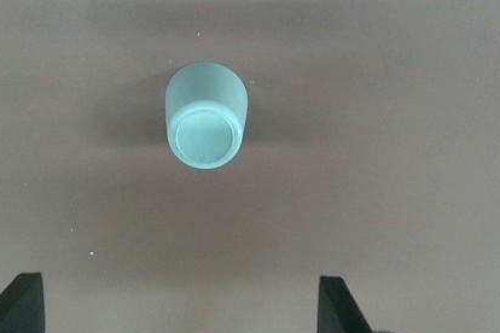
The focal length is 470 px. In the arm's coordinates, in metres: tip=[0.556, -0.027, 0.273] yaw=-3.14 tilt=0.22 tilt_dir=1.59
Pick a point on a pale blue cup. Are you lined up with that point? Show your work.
Pale blue cup: at (207, 98)
Going straight down, the gripper lands at: (198, 114)
Offset right in the image ≈ 0.007 m
Offset up in the image ≈ 0.009 m
Image right, in the arm's axes = (cos(yaw), sin(yaw)) = (cos(-3.14), sin(-3.14)) = (-1.000, -0.002)
Image up, in the arm's axes = (-sin(yaw), cos(yaw)) = (0.002, -1.000)
Move = offset right * image right + offset up * image up = 0.007 * (-1.000, -0.002) + 0.009 * (0.002, -1.000) = (-0.007, -0.009) m
Goal = tip + move = (0.556, -0.027) + (-0.007, -0.009) = (0.549, -0.036) m
Distance to move = sqrt((-0.007)^2 + (-0.009)^2) = 0.011 m
Lined up (within 0.02 m)? 0.011 < 0.02, so yes
